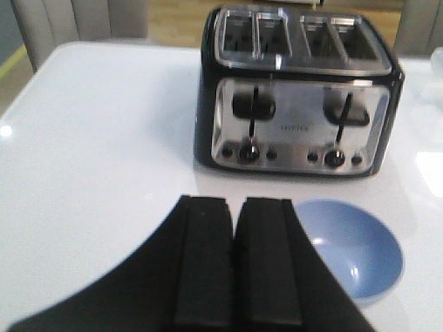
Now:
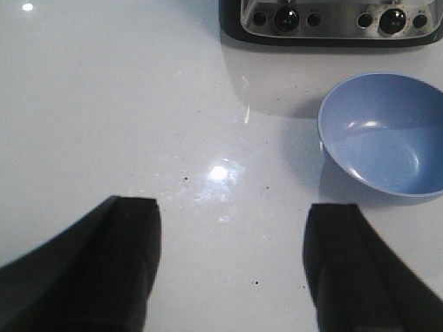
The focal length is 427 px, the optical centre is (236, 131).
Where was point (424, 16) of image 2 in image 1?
[359, 157]
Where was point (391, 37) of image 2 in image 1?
[335, 171]
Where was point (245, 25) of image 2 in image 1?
[215, 157]
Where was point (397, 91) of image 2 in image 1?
[339, 216]
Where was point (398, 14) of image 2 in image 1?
[339, 154]
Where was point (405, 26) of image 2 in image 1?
[345, 164]
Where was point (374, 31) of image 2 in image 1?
[320, 166]
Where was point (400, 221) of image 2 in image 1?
hidden
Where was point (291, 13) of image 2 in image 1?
[253, 149]
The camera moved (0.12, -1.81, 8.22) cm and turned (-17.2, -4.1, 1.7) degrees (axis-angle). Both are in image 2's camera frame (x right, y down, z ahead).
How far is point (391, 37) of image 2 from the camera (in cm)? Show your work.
In image 1: (335, 171)
Lens distortion: small
With the camera's turn undone = (335, 171) rotated by (17.2, 4.1, -1.7) degrees = (369, 37)
Parallax in x = 369 − 391 = -22 px
Pixels from centre = 369 − 236 = 133 px
Depth = (focal length × move right − pixels from centre × move ahead) / parallax = (427 × 0.12 − 133 × 8.22) / (-22) = (51.24 − 1093.26) / (-22) = -1042.02 / (-22) = 47.4 cm
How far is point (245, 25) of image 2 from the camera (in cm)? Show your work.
In image 1: (215, 157)
Lens distortion: small
With the camera's turn undone = (215, 157) rotated by (17.2, 4.1, -1.7) degrees = (244, 27)
Parallax in y = 27 − 25 = 2 px, too small to triangulate
Depth by eye ≈ 48.1 cm
